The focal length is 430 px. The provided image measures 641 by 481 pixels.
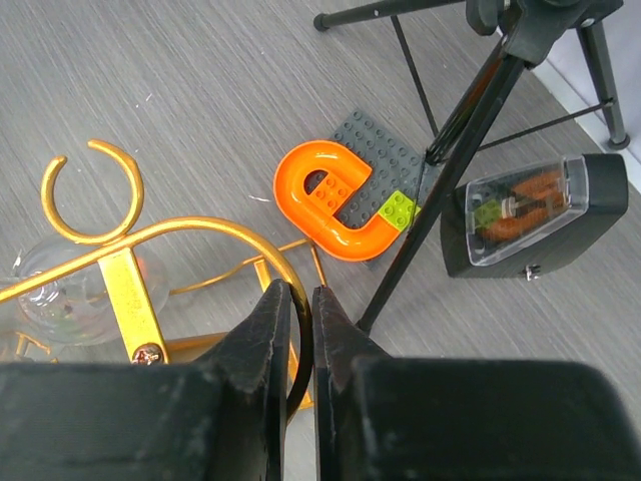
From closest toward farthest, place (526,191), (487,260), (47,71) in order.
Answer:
(526,191) < (487,260) < (47,71)

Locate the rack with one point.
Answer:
[186, 222]

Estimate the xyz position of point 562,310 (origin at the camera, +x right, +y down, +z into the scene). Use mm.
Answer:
(246, 71, 443)

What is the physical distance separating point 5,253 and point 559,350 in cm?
62.0

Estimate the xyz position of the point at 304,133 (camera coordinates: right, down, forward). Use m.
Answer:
(-0.018, -0.120, 0.490)

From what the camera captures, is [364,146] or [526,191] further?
[364,146]

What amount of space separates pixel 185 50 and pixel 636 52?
0.469m

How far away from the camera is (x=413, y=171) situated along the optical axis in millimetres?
465

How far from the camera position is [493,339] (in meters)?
0.444

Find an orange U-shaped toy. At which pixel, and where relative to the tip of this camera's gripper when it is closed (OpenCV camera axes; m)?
[325,204], offset (0.011, -0.054, 0.298)

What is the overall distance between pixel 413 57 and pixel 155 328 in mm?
453

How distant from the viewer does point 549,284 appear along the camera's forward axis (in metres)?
0.448

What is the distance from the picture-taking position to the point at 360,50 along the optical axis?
49.9 centimetres

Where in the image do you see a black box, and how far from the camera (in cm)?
(535,215), 30.5 cm

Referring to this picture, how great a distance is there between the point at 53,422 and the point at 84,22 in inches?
25.17

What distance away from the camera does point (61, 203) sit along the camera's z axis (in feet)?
1.637

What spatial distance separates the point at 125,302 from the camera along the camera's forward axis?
140mm

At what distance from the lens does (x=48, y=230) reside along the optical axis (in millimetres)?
496

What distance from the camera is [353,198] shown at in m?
0.464

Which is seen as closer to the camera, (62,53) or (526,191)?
(526,191)
